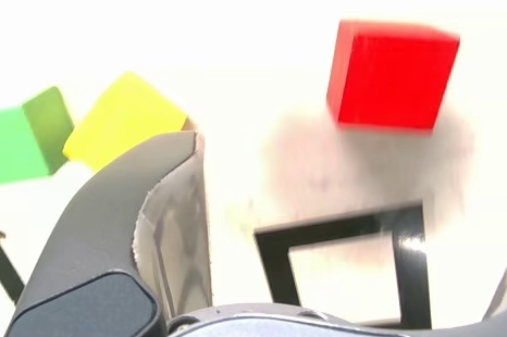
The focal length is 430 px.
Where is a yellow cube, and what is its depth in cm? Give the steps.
Location: (130, 114)
Endpoints: (93, 170), (157, 91)
Apparent size = √((157 − 93)² + (170 − 91)²) = 102 px
Real size ≈ 5.0 cm
Distance from the camera = focal length × real size / apparent size = 430 × 5.0 / 102 = 21.1 cm
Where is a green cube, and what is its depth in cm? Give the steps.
Location: (15, 142)
Endpoints: (9, 108), (32, 177)
Apparent size = √((32 − 9)² + (177 − 108)²) = 73 px
Real size ≈ 3.6 cm
Distance from the camera = focal length × real size / apparent size = 430 × 3.6 / 73 = 21.2 cm
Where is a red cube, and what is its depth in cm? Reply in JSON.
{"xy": [391, 66], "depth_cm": 16.9}
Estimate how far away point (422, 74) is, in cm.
16.8
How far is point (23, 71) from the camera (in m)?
0.232
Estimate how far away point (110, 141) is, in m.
0.200
